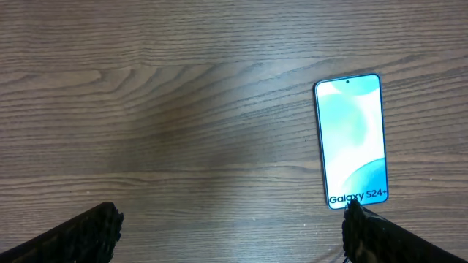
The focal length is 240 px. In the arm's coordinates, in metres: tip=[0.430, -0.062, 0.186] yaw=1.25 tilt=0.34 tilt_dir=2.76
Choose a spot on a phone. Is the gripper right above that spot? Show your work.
Phone: pixel (348, 95)
Spot straight below the gripper: (230, 141)
Error right in the image ≈ 0.136 m
Error up in the image ≈ 0.057 m
Image right, in the arm's axes = (cos(yaw), sin(yaw)) = (cos(1.25), sin(1.25)) = (0.315, 0.949)
Image up, in the arm's axes = (-sin(yaw), cos(yaw)) = (-0.949, 0.315)
Move = error right * image right + error up * image up = 0.136 * (0.315, 0.949) + 0.057 * (-0.949, 0.315) = (-0.011, 0.147) m
Goal = tip + move = (0.430, -0.062) + (-0.011, 0.147) = (0.419, 0.085) m
Distance to move = sqrt((-0.011)^2 + 0.147^2) = 0.147 m
Lined up (within 0.02 m)? 0.147 >= 0.02, so no
